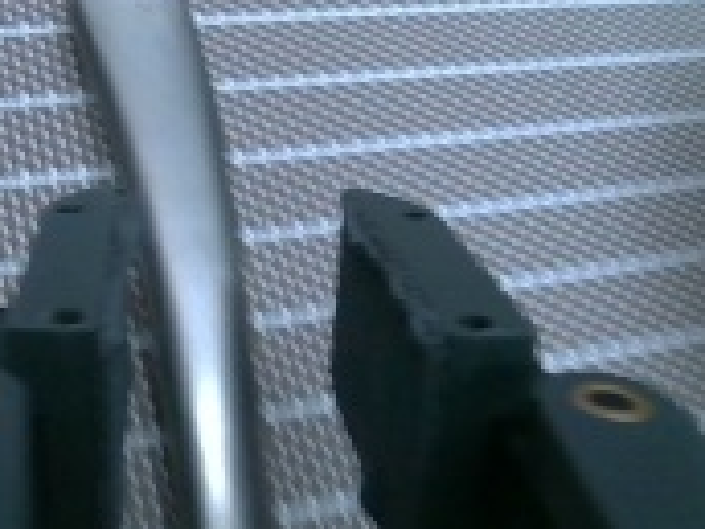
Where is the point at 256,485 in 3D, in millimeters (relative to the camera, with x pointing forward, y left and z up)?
(101, 11, -25)

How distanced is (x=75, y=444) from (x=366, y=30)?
3.85 inches

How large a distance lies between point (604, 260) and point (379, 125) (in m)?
0.041

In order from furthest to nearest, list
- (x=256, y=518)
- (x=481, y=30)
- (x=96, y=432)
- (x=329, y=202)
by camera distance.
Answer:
(x=481, y=30) > (x=329, y=202) > (x=256, y=518) > (x=96, y=432)

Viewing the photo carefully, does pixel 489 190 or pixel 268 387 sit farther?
pixel 489 190

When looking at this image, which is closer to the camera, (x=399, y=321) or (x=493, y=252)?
(x=399, y=321)

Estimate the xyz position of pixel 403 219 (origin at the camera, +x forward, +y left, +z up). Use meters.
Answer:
(0.097, -0.005, 0.005)

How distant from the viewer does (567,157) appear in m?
0.155

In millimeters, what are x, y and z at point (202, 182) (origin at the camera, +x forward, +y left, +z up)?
(109, 19, 10)

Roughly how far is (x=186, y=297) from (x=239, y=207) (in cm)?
2.9

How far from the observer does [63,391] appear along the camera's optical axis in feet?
0.237

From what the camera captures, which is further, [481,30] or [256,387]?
[481,30]

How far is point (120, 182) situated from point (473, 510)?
0.066 metres

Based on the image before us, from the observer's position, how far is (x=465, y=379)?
3.07 inches

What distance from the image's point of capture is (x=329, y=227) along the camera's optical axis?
13.2cm

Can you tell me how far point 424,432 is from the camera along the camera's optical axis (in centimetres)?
7.9

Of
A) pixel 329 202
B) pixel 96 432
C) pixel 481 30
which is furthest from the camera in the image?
pixel 481 30

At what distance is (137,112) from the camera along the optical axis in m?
0.120

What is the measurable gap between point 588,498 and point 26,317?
0.046 meters

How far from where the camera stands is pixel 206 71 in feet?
0.432

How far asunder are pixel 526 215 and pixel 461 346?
0.238ft

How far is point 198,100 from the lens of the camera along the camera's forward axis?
0.125m

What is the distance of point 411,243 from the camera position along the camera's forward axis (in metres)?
0.092
